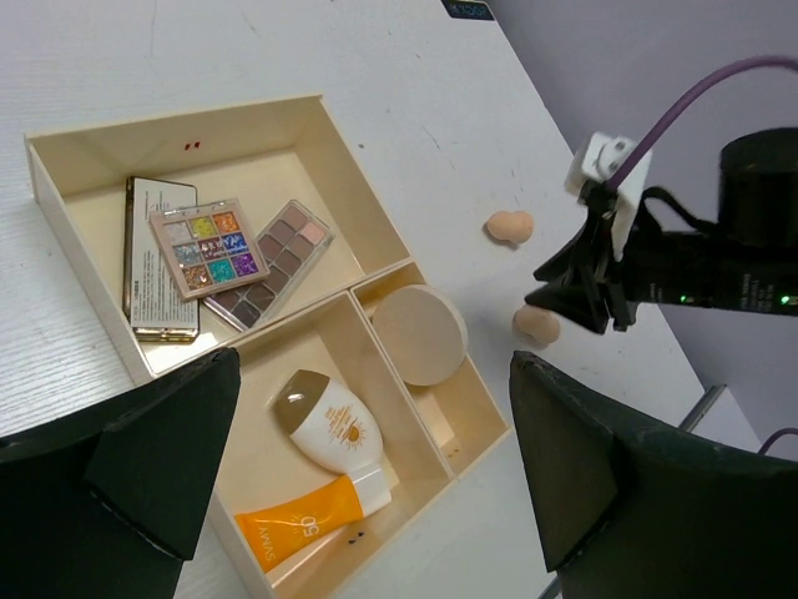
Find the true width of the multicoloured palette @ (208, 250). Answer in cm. That'd be about 6.7 cm.
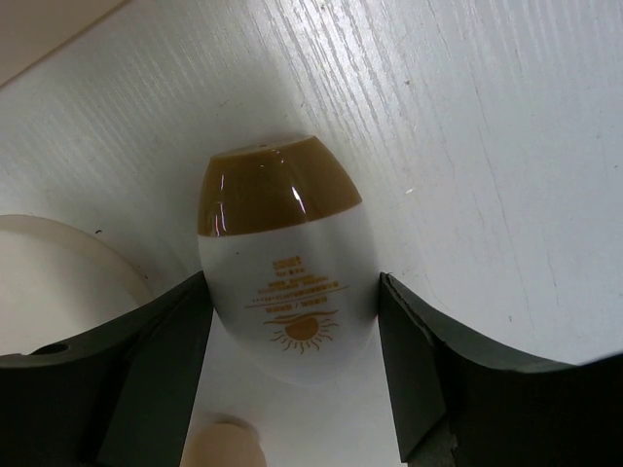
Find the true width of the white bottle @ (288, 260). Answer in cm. That'd be about 6.0 cm.
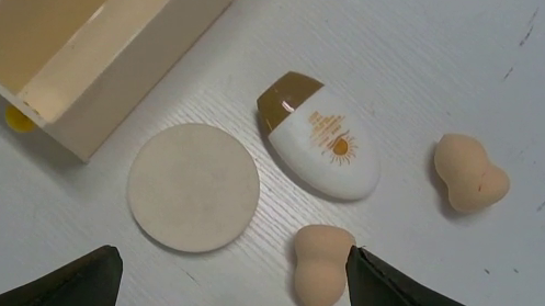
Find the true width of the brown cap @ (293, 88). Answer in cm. That'd be about 2.3 cm.
